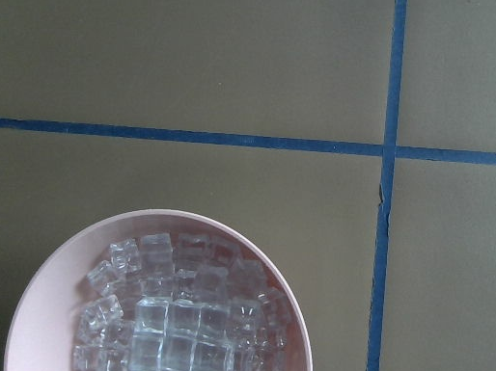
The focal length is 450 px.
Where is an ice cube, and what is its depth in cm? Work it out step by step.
Position in the image: (101, 276)
Opposite edges: (96, 266), (110, 293)
Size in the image = sqrt((110 - 96)**2 + (293 - 266)**2) = 30 px
Physical size ~ 2.3 cm
Depth = focal length * physical size / size in the image = 450 * 2.3 / 30 = 34.5 cm
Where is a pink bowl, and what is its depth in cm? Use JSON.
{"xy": [39, 344], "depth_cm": 31.4}
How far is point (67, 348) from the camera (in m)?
0.337
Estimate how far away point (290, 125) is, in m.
0.389
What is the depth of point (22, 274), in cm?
39.9
